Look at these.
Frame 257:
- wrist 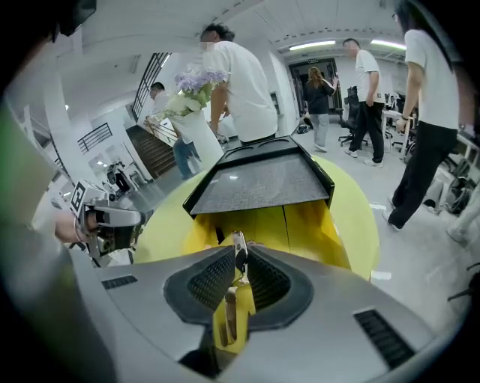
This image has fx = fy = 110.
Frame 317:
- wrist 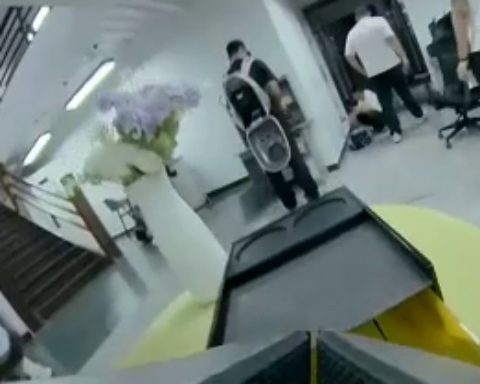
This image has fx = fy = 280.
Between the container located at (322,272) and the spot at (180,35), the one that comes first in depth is the container located at (322,272).
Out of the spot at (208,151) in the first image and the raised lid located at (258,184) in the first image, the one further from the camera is the spot at (208,151) in the first image.
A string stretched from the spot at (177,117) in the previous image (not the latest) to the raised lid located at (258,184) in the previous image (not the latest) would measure 36.3 cm.
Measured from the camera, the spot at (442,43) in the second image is 185.4 cm away.
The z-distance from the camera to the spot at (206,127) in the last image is 415.5 cm.
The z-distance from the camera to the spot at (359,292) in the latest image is 21.0 cm.
